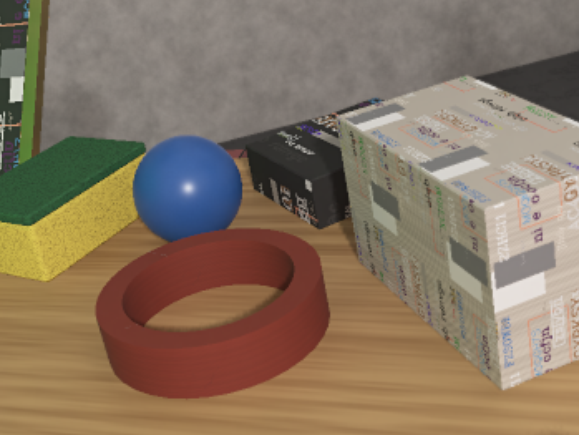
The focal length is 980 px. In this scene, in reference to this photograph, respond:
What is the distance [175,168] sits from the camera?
48.2cm

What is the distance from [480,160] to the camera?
0.365m

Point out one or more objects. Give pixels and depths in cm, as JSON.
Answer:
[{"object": "box", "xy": [501, 224], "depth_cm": 33.4}, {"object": "ball", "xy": [186, 188], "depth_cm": 48.0}]

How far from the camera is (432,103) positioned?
1.397 feet

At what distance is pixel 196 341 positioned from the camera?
384 millimetres

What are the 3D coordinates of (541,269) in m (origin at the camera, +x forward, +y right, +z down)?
(0.347, 0.089, 0.018)

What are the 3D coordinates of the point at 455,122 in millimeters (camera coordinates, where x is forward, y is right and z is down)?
(402, 68, -39)

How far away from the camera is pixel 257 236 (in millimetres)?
456

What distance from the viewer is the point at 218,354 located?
38.2 centimetres

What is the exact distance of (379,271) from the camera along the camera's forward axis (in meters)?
0.444

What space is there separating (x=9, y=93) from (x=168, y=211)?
0.593 feet

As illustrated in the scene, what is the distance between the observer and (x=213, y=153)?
0.491 m
